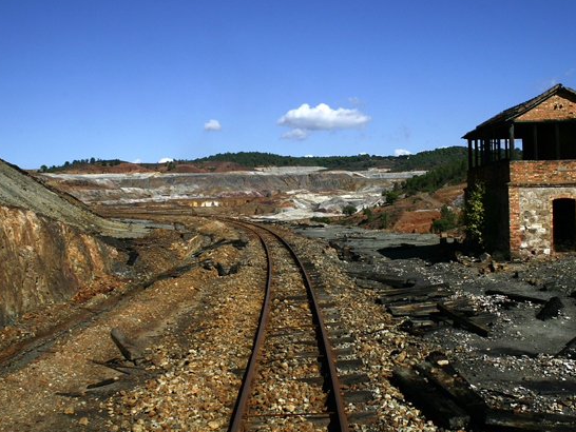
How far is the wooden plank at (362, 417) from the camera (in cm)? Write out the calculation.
Opposite edges: (346, 418), (377, 416)
Physical size ≈ 34.7 cm
Apparent size = √((377 - 346)² + (418 - 416)²) = 31 px
Focal length ≈ 450 px
Distance from the camera = focal length · physical size / apparent size = 450 · 34.7 / 31 = 503.7 cm
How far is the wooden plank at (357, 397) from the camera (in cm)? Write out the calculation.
Opposite edges: (342, 397), (372, 395)
Physical size ≈ 37.2 cm
Apparent size = √((372 - 342)² + (397 - 395)²) = 30 px
Distance from the camera = focal length · physical size / apparent size = 450 · 37.2 / 30 = 558.0 cm
